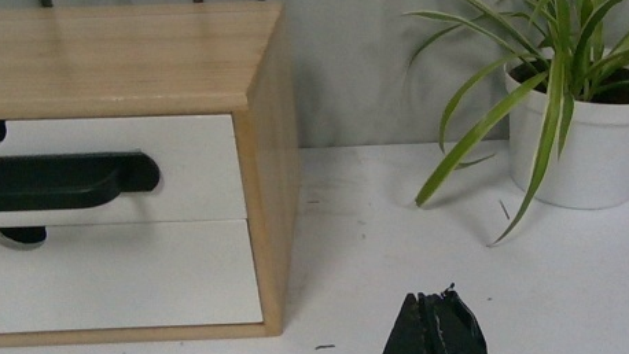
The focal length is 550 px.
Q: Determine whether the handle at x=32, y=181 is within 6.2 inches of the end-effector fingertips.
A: no
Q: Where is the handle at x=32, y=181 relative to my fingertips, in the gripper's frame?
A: left 8.2 inches / down 3.8 inches / forward 8.3 inches
